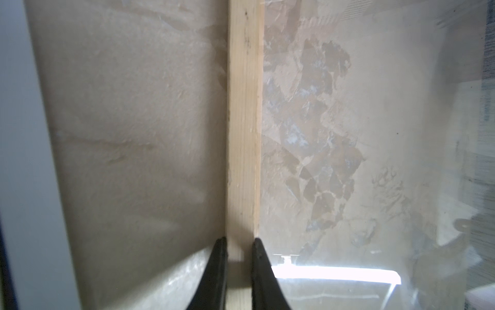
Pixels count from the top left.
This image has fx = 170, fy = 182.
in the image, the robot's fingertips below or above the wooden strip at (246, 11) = below
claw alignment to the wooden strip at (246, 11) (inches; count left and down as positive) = [-0.2, -4.2]
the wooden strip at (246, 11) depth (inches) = 3.4
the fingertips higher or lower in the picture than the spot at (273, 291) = higher
